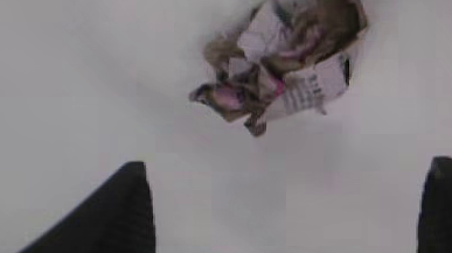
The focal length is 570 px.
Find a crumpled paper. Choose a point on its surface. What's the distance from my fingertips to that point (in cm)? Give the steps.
Where the fingertips would meet: pixel (283, 176), depth ≈ 12.1 cm
Crumpled paper: pixel (284, 58), depth ≈ 15.6 cm
Forward = object depth - fingertip depth = 15.6 - 12.1 = 3.5 cm
Right of the fingertips ≈ 0.0 cm
Down from the fingertips ≈ -2.5 cm
Straight-line distance = √(forward² + right² + down²) = √(3.5² + 0.0² + (-2.5)²) = 4.3 cm
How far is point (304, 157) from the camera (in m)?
0.193
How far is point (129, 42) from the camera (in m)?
0.179
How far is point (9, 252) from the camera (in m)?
0.209
